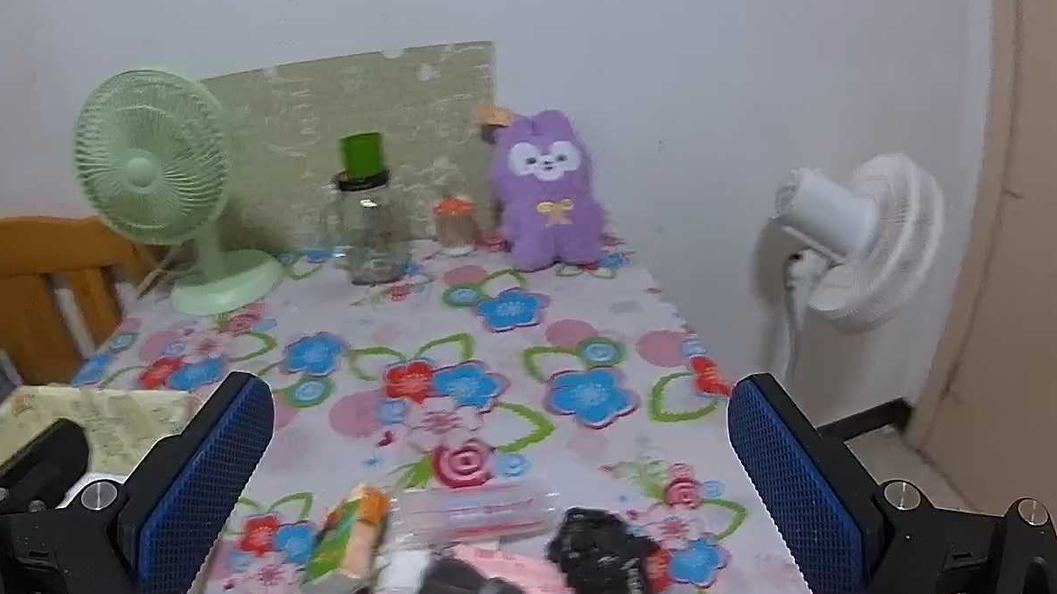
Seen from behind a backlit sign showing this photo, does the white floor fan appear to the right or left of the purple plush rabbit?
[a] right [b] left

[b] left

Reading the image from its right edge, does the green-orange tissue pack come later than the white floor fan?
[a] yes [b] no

[a] yes

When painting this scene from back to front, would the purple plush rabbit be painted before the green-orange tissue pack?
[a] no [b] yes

[b] yes

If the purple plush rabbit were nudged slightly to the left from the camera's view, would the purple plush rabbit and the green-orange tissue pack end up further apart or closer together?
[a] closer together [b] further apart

[a] closer together

